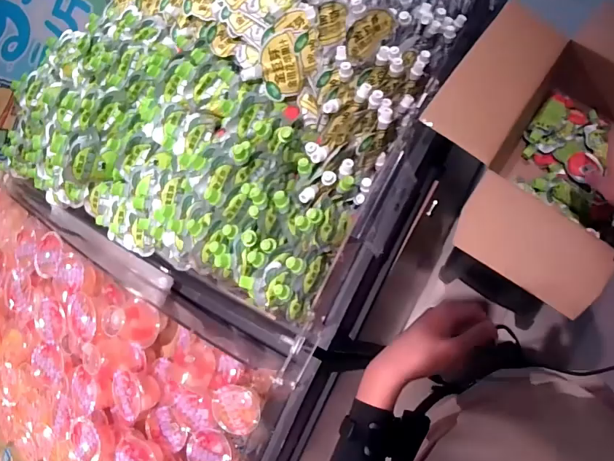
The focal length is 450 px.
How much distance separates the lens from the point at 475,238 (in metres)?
0.595

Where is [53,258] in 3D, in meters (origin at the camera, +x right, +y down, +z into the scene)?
(-0.427, 0.029, 0.659)

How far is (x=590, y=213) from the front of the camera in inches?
25.86

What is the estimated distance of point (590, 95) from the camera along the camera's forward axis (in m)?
0.697

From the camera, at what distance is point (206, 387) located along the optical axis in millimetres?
604

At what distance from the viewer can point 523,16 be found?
0.633 m

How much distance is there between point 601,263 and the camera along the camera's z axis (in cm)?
52.3

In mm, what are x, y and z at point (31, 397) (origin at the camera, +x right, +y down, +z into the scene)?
(-497, 250, 629)

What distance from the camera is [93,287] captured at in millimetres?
685

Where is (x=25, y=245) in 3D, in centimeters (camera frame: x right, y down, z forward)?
(-51.1, 0.4, 68.8)

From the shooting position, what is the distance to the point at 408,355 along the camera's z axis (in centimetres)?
45.0

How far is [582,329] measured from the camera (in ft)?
4.354
